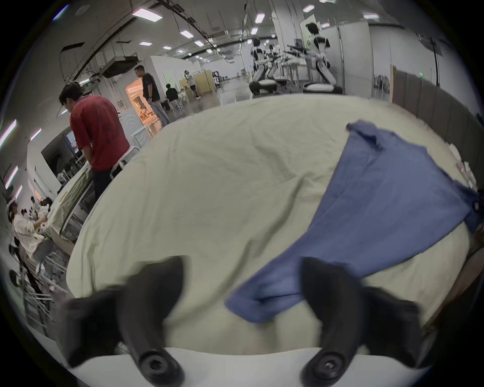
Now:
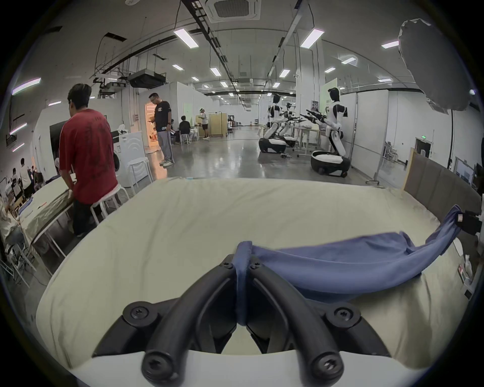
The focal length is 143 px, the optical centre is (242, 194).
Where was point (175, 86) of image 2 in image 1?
[150, 60]
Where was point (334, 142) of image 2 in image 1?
[322, 72]
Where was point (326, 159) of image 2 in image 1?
[318, 88]
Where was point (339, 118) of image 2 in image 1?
[321, 48]
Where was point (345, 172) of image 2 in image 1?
hidden
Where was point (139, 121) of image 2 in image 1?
[124, 105]
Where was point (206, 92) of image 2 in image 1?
[183, 56]
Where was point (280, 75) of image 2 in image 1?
[256, 21]
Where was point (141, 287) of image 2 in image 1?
[174, 161]
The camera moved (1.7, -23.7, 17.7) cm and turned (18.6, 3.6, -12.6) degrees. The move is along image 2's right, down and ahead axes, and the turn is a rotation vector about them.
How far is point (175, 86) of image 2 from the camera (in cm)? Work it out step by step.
In image 1: (150, 60)
Lens distortion: too large to triangulate
Estimated depth ≈ 491.4 cm
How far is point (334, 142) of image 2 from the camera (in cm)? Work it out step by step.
In image 1: (322, 72)
Lens distortion: too large to triangulate
Estimated depth ≈ 208.4 cm
